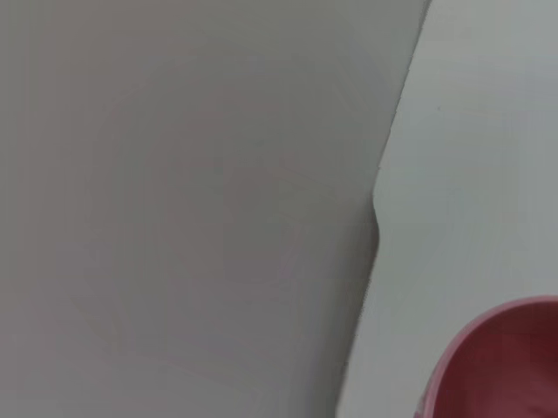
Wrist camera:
1. Quick one: depth of the point at (268, 138)? Reply in plain English.
It's 15.9 inches away.
2. Is the point at (78, 315) nearer to the point the photo was taken from than the point at (391, 47)?
yep
3. From where the camera stands, is the point at (400, 91) or the point at (180, 151) closer? Reply in plain English.
Closer: the point at (180, 151)
4. Report the depth value at the point at (416, 394). Reply in plain English.
15.2 inches from the camera.
5. What depth would a depth sensor at the camera report for the point at (534, 180)? Reply in plain English.
15.0 inches.
6. The point at (400, 91) to the point at (534, 180), how far? Reply in plain English.
Looks like 6.8 inches.
